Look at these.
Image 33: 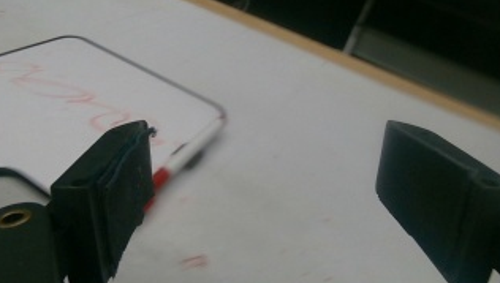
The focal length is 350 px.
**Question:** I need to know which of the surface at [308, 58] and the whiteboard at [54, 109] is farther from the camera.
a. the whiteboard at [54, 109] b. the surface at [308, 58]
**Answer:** b.

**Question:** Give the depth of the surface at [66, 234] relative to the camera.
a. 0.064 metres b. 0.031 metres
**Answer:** a.

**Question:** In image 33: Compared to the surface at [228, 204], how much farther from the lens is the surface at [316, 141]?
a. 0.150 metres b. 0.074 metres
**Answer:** b.

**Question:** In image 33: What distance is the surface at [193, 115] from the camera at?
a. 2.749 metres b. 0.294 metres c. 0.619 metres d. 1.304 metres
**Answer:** b.

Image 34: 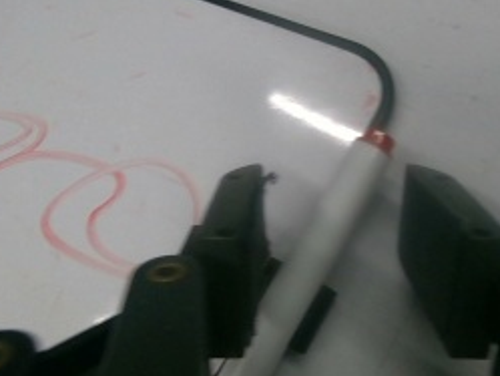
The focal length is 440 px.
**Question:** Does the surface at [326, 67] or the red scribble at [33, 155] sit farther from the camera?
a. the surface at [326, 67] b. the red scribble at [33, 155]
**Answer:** b.

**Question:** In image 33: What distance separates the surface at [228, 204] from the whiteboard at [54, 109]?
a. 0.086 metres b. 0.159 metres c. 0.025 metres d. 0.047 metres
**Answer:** b.

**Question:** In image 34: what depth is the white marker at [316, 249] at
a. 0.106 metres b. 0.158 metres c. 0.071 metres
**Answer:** a.

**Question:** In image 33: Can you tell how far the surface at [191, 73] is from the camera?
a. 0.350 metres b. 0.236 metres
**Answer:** a.

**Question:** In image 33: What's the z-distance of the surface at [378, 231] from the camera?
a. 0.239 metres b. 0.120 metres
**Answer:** a.

